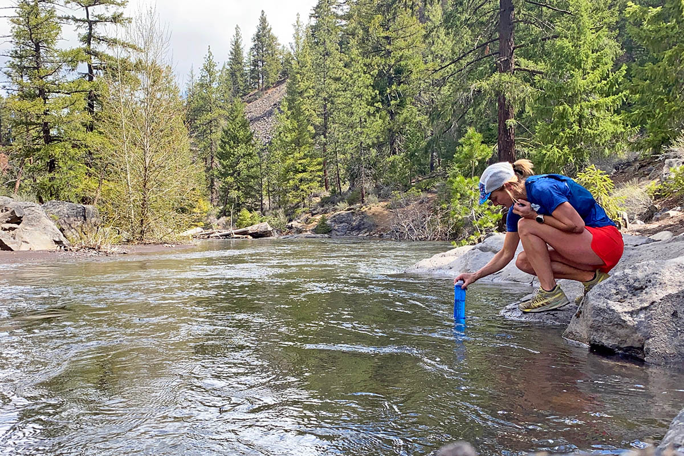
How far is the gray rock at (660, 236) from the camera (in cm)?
743.4
